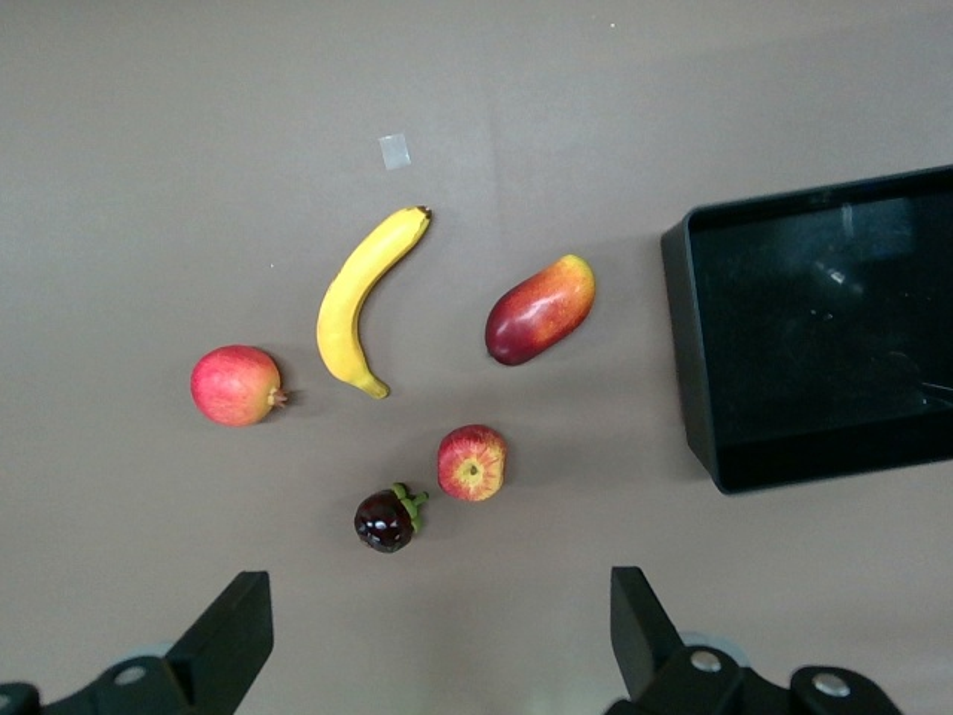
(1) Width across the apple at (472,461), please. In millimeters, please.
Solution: Around 62mm
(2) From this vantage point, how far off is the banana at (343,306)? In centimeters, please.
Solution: Around 53.1cm
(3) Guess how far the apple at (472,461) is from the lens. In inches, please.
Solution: Around 21.0in
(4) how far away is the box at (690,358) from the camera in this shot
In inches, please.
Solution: Around 20.2in
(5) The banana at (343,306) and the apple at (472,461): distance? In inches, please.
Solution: Around 7.3in
